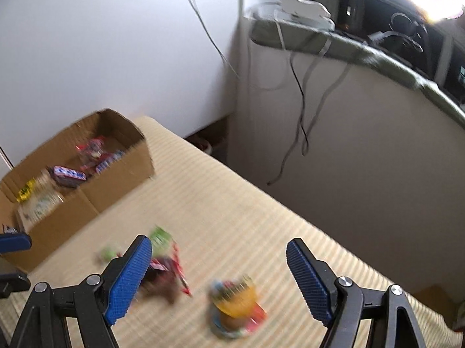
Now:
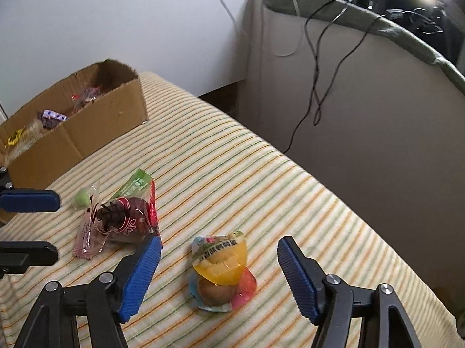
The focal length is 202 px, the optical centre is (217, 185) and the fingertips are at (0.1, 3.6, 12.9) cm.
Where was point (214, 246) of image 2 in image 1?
[231, 290]
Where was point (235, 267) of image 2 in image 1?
[249, 304]
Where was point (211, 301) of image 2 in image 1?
[231, 329]
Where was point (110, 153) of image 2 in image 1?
[125, 210]
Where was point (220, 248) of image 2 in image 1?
[235, 291]
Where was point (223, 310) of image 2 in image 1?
[241, 334]
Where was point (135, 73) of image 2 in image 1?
[140, 132]
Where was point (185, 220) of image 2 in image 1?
[204, 269]
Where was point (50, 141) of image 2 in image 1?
[71, 202]
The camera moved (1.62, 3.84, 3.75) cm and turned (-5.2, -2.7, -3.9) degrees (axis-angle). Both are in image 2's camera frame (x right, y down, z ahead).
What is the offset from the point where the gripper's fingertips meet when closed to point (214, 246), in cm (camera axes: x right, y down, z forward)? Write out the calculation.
Same point in image 1: (231, 290)
Lens distortion: too large to triangulate
Estimated depth ~ 13.3 cm
Right of the camera = (x - centre x) * depth / focal length = (214 - 217) * 13.3 / 202 = -0.2 cm
Down from the camera = (y - centre y) * depth / focal length = (246 - 185) * 13.3 / 202 = 4.0 cm
Offset = (right, down, depth) - fingertips = (-0.2, 4.0, 13.3) - (0.1, 3.6, 12.9) = (-0.3, 0.4, 0.4) cm
Between the fingers? yes
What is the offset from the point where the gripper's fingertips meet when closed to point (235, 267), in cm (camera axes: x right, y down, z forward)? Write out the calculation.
Same point in image 1: (249, 304)
Lens distortion: too large to triangulate
Estimated depth ~ 12.0 cm
Right of the camera ~ 1.2 cm
Down from the camera ~ 5.2 cm
Offset = (right, down, depth) - fingertips = (1.2, 5.2, 12.0) - (0.1, 3.6, 12.9) = (1.1, 1.6, -0.9) cm
Between the fingers? maybe
